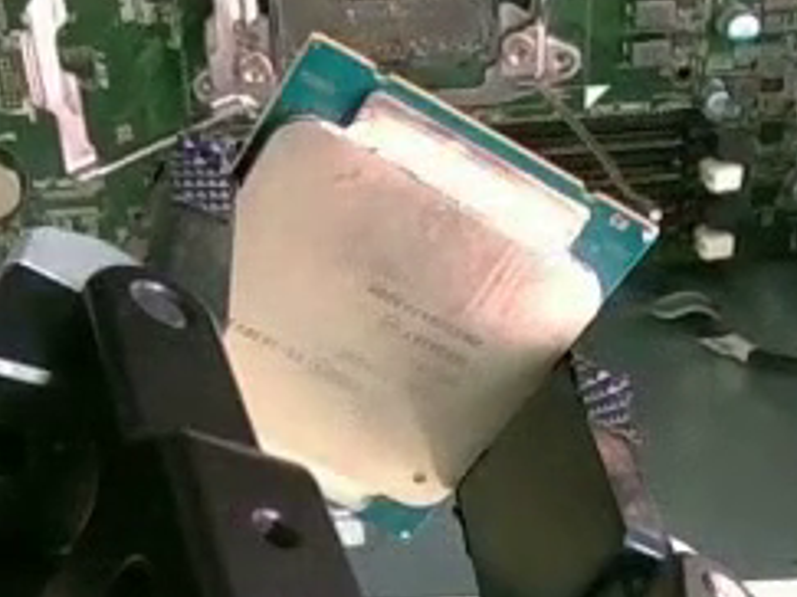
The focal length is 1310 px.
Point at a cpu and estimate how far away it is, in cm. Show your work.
Position in the image: (411, 309)
Edges: (233, 211), (537, 386)
Span in pixels = √((537 − 233)² + (386 − 211)²) = 351 px
Physical span ≈ 4.1 cm
Distance from the camera = focal length × physical span ÷ span in pixels = 1310 × 4.1 ÷ 351 = 15.3 cm
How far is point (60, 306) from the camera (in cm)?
11.5
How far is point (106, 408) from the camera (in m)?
0.100
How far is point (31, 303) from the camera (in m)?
0.113
